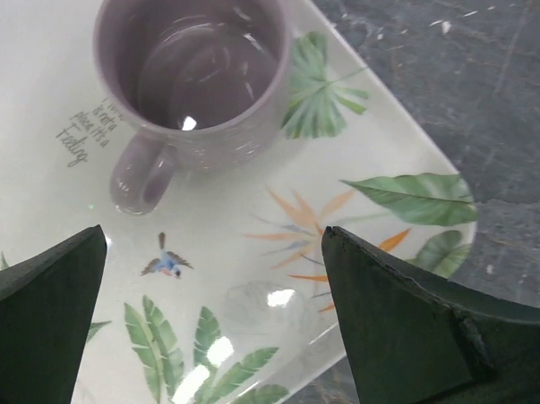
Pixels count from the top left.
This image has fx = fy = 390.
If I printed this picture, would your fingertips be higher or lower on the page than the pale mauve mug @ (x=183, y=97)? Lower.
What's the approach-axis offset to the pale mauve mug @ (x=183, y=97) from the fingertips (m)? 0.121 metres.
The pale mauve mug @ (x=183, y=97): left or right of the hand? Left.
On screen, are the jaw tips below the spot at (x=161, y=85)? Yes.
